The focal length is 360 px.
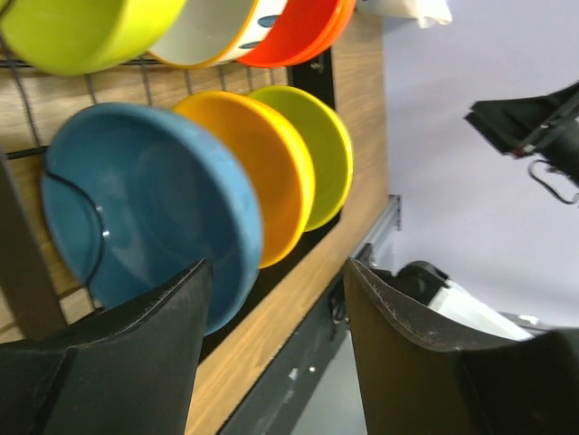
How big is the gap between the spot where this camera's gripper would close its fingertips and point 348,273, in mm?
30

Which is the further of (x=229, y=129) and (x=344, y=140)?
(x=344, y=140)

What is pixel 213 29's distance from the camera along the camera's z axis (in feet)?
0.58

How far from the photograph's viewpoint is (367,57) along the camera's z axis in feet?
2.02

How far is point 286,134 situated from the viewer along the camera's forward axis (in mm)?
191

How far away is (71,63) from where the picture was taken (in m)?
0.14

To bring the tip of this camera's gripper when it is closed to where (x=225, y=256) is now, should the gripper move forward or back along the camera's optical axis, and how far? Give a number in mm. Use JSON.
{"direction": "forward", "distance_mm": 29}

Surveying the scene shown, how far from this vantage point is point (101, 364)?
64mm

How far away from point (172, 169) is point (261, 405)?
0.32 metres

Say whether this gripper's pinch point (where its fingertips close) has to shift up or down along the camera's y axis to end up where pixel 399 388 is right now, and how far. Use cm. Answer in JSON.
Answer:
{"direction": "down", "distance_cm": 1.7}

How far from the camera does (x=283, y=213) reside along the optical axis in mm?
210

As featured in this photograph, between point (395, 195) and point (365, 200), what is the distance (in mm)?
231

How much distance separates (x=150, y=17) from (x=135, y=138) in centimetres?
6.0

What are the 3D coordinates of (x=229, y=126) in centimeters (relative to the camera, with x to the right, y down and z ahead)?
(-3.7, -5.7, 21.1)

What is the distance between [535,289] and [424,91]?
0.50 m

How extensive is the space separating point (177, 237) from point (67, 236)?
0.189ft

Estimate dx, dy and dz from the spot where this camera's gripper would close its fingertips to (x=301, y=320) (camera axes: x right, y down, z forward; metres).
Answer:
(0.020, 0.114, 0.328)

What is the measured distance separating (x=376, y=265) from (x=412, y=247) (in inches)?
7.63

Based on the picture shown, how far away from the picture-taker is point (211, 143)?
15.0 centimetres

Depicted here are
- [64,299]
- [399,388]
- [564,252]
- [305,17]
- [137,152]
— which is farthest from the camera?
[564,252]

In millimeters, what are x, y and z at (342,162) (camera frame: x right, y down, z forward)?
(35, -41, 248)

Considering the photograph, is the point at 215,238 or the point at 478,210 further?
the point at 478,210

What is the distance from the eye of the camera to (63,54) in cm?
13.8

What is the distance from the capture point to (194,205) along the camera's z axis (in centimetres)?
18.4

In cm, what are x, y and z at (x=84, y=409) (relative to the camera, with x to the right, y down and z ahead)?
(-3.6, 3.3, 6.1)

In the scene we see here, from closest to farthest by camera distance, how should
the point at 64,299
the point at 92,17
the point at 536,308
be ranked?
the point at 92,17
the point at 64,299
the point at 536,308

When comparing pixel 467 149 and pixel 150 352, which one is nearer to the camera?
pixel 150 352
